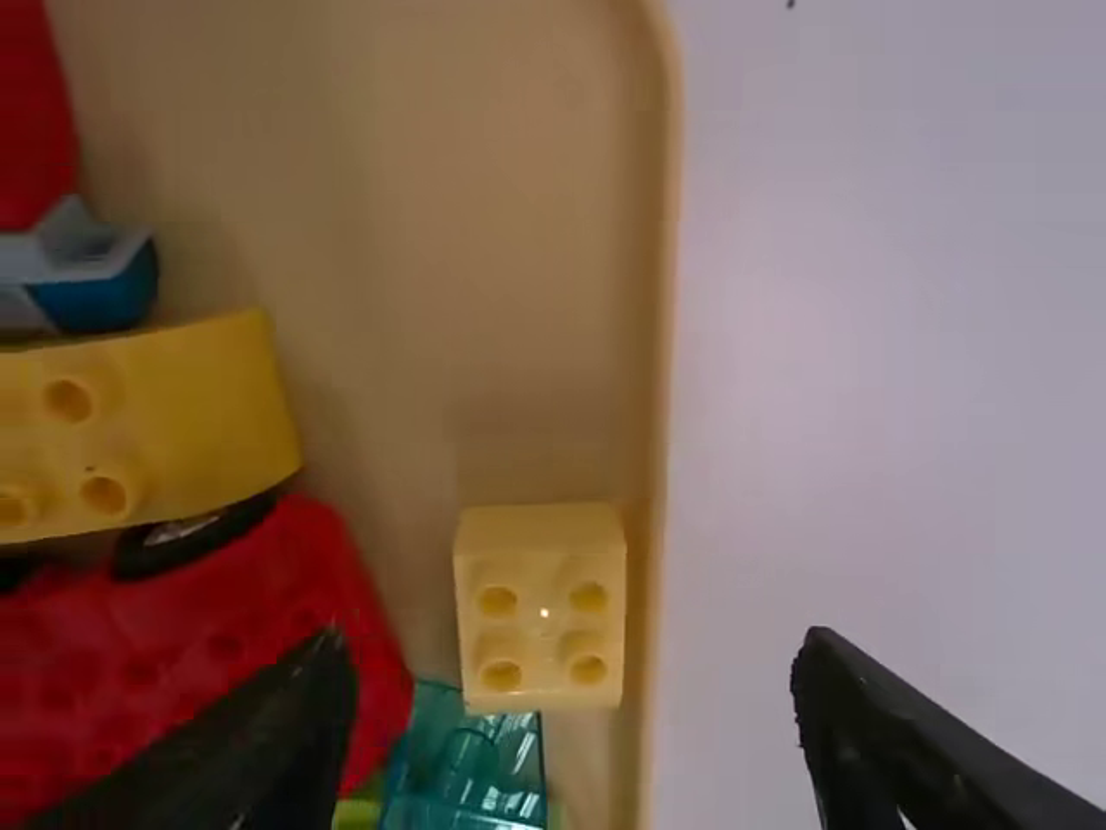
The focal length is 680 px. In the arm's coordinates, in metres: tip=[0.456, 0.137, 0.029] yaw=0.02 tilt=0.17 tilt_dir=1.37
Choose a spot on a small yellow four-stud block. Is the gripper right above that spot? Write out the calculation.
Small yellow four-stud block: at (540, 607)
Spot straight below the gripper: (564, 557)
Error right in the picture: about -0.005 m
Error up in the picture: about -0.011 m
Picture right, in the arm's axes = (cos(yaw), sin(yaw)) = (cos(0.02), sin(0.02)) = (1.000, 0.020)
Picture up, in the arm's axes = (-sin(yaw), cos(yaw)) = (-0.020, 1.000)
Move = error right * picture right + error up * picture up = -0.005 * (1.000, 0.020) + (-0.011) * (-0.020, 1.000) = (-0.005, -0.011) m
New position = tip + move = (0.456, 0.137) + (-0.005, -0.011) = (0.451, 0.126) m
Distance to move = sqrt((-0.005)^2 + (-0.011)^2) = 0.012 m
Lined up (within 0.02 m)? 0.012 < 0.02, so yes
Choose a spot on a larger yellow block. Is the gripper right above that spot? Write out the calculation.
Larger yellow block: at (137, 426)
Spot straight below the gripper: (564, 557)
Error right in the picture: about -0.068 m
Error up in the picture: about 0.029 m
Picture right, in the arm's axes = (cos(yaw), sin(yaw)) = (cos(0.02), sin(0.02)) = (1.000, 0.020)
Picture up, in the arm's axes = (-sin(yaw), cos(yaw)) = (-0.020, 1.000)
Move = error right * picture right + error up * picture up = -0.068 * (1.000, 0.020) + 0.029 * (-0.020, 1.000) = (-0.069, 0.028) m
New position = tip + move = (0.456, 0.137) + (-0.069, 0.028) = (0.387, 0.165) m
Distance to move = sqrt((-0.069)^2 + 0.028^2) = 0.074 m
Lined up (within 0.02 m)? 0.074 >= 0.02, so no
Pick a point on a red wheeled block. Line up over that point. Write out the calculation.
Red wheeled block: at (192, 657)
Spot straight below the gripper: (564, 557)
Error right in the picture: about -0.064 m
Error up in the picture: about -0.012 m
Picture right, in the arm's axes = (cos(yaw), sin(yaw)) = (cos(0.02), sin(0.02)) = (1.000, 0.020)
Picture up, in the arm's axes = (-sin(yaw), cos(yaw)) = (-0.020, 1.000)
Move = error right * picture right + error up * picture up = -0.064 * (1.000, 0.020) + (-0.012) * (-0.020, 1.000) = (-0.064, -0.013) m
New position = tip + move = (0.456, 0.137) + (-0.064, -0.013) = (0.392, 0.124) m
Distance to move = sqrt((-0.064)^2 + (-0.013)^2) = 0.065 m
Lined up before moving (within 0.02 m)? 0.065 >= 0.02, so no
